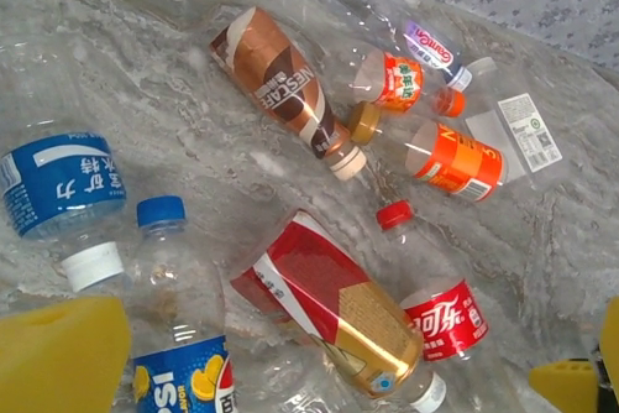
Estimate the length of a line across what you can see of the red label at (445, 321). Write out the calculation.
Physical span ≈ 4.6 cm
Endpoints: (433, 297), (460, 351)
Apparent span = √((460 − 433)² + (351 − 297)²) = 60 px
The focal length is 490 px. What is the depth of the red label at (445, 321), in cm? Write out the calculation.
Distance from the camera = focal length × physical span / apparent span = 490 × 4.6 / 60 = 37.6 cm
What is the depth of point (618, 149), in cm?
70.9
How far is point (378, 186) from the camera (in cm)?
46.7
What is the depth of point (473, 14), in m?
0.681
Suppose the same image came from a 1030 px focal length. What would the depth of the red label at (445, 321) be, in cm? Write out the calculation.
Distance from the camera = focal length × physical span / apparent span = 1030 × 4.6 / 60 = 79.0 cm
